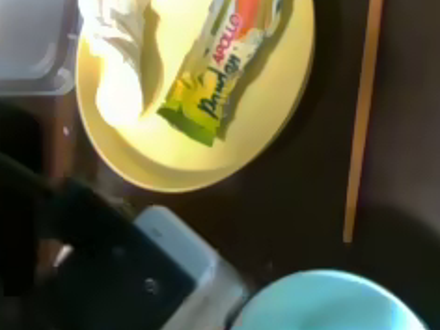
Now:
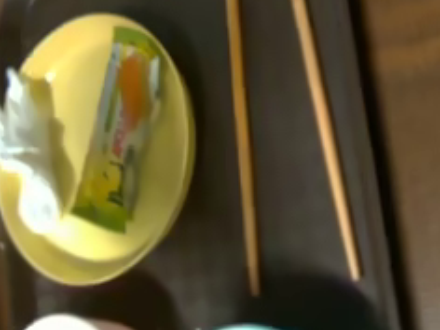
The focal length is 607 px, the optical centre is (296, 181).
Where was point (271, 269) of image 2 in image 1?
[370, 217]
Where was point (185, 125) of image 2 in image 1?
[308, 46]
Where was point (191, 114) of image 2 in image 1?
[315, 35]
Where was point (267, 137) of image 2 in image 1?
[395, 78]
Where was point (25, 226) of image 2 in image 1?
[99, 115]
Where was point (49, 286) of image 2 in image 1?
[115, 183]
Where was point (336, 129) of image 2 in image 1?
out of view
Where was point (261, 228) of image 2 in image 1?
[368, 173]
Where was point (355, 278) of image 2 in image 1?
out of view
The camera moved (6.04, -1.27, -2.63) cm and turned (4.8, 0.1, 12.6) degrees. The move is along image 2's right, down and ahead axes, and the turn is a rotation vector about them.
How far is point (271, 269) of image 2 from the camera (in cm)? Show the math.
In image 1: (370, 217)
Lens distortion: small
Corrected for the turn = (370, 217) rotated by (-4.8, -0.1, -12.6) degrees = (381, 251)
Disparity in x = 381 - 271 = 110 px
Pixels from centre = 381 - 296 = 85 px
Depth = (focal length · move right - pixels from centre · move ahead) / disparity = (607 · 6.04 - 85 · (-2.63)) / 110 = (3666.28 - (-223.55)) / 110 = 3889.83 / 110 = 35.4 cm
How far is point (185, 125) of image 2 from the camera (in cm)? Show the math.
In image 1: (308, 46)
Lens distortion: small
Corrected for the turn = (308, 46) rotated by (-4.8, -0.1, -12.6) degrees = (283, 99)
Disparity in x = 283 - 185 = 98 px
Pixels from centre = 283 - 296 = -13 px
Depth = (focal length · move right - pixels from centre · move ahead) / disparity = (607 · 6.04 - (-13) · (-2.63)) / 98 = (3666.28 - 34.19) / 98 = 3632.09 / 98 = 37.1 cm
